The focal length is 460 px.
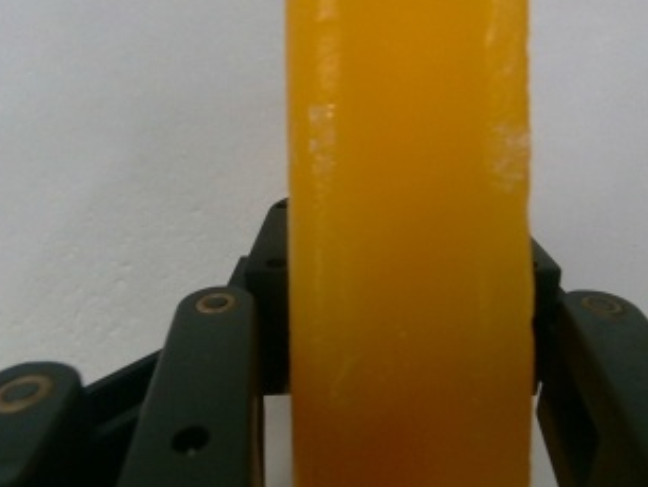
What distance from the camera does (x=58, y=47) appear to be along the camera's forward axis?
0.130 m

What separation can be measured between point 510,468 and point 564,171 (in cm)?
8.3

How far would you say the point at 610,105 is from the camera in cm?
11.8

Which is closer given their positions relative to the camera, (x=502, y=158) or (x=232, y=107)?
(x=502, y=158)

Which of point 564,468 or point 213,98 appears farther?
point 213,98

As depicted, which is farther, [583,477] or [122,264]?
[122,264]

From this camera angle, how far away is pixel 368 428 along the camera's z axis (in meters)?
0.069

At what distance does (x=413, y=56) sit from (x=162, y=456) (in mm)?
63

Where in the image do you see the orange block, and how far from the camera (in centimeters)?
[411,245], 7.0 centimeters

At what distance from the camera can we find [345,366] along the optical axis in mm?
69

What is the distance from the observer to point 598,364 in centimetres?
6.1

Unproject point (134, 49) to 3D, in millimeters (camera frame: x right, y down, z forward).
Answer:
(-51, -53, 128)

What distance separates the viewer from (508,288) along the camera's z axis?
0.230 feet

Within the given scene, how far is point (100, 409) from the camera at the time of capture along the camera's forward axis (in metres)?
0.069

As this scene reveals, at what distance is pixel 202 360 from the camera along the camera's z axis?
65 mm

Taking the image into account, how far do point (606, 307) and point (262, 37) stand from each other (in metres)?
0.106

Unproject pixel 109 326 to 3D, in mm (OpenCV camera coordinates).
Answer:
(-58, 23, 129)

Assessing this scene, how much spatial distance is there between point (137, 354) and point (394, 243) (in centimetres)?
9.0
